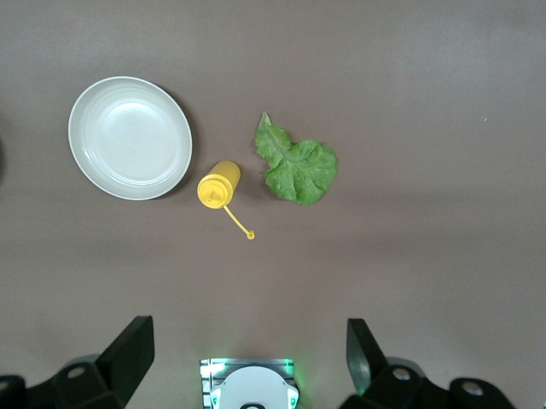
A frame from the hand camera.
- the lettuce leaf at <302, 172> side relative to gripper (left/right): Right
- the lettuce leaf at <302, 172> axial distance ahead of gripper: 16.1 inches
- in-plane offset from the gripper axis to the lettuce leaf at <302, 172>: Right: 2.4 inches, up: 2.7 inches
